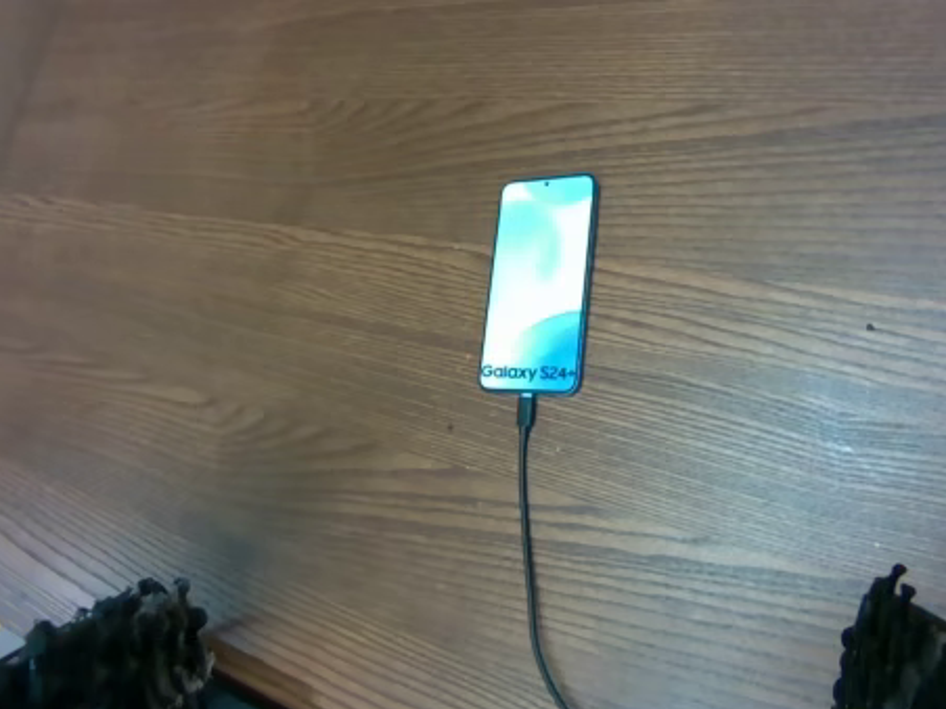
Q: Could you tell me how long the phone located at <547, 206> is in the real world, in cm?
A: 15.6
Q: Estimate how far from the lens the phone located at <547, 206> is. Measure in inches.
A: 19.3
